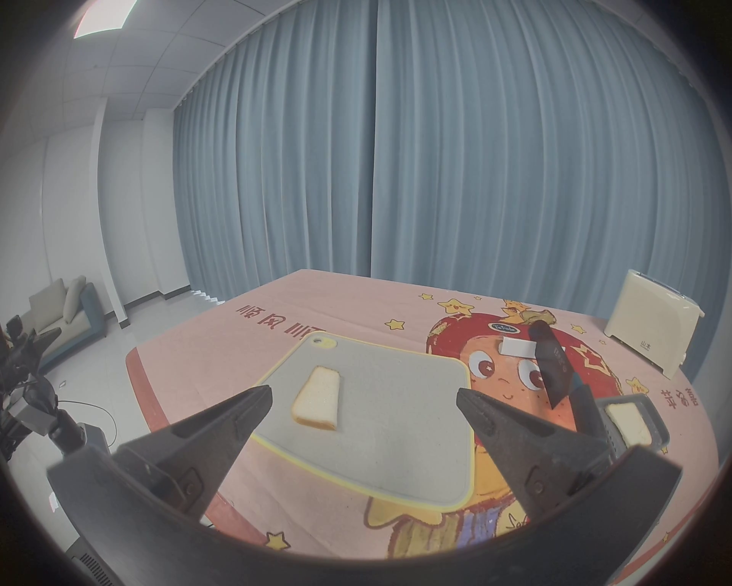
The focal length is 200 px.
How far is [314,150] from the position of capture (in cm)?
100.8

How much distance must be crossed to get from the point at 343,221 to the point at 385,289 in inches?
28.27

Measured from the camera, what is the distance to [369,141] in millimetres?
874

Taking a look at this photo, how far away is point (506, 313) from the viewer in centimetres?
38.8

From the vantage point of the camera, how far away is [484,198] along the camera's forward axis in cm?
76.8

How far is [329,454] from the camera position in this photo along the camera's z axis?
14.9 centimetres

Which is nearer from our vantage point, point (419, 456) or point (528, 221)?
point (419, 456)

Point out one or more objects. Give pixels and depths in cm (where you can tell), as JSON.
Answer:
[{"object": "dark holder", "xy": [659, 422]}, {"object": "board", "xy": [396, 411], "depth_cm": 19.3}, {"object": "knife", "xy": [559, 374]}, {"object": "toaster", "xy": [652, 321]}, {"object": "bread", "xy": [315, 396], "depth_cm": 20.1}]

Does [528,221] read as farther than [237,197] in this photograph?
No

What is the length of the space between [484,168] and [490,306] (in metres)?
0.705

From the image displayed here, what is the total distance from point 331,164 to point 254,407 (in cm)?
119.7

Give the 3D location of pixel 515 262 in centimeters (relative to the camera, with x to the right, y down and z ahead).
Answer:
(70.7, -14.4, 79.3)

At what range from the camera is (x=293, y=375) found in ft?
0.791

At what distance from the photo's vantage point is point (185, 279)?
241.0 centimetres

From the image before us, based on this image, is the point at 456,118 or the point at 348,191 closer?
the point at 456,118

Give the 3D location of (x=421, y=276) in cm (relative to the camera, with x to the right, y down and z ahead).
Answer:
(30.0, -9.0, 103.7)

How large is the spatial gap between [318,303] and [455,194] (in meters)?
0.802

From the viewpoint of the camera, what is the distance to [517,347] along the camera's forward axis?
0.259 meters
